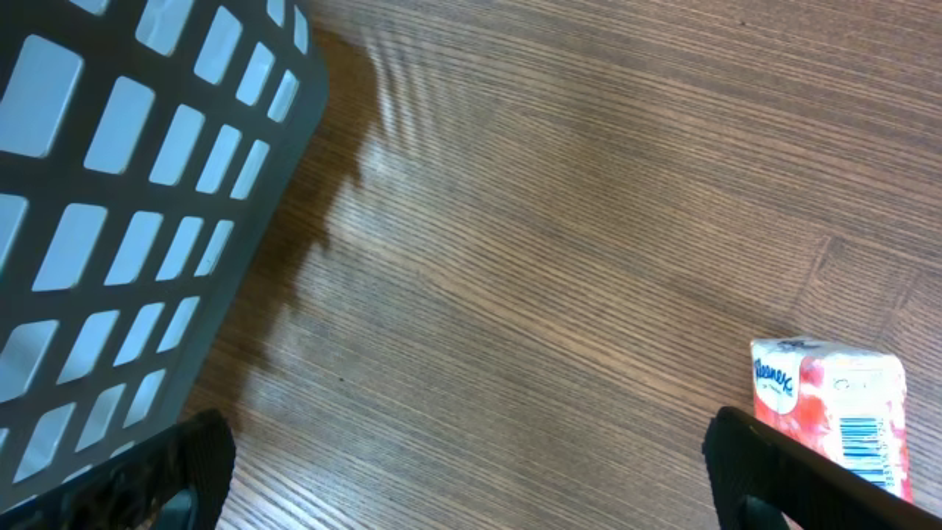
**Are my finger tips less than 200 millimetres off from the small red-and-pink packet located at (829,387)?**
yes

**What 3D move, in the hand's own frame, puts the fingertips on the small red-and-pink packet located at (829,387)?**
124 millimetres to the right, 37 millimetres down and 58 millimetres forward

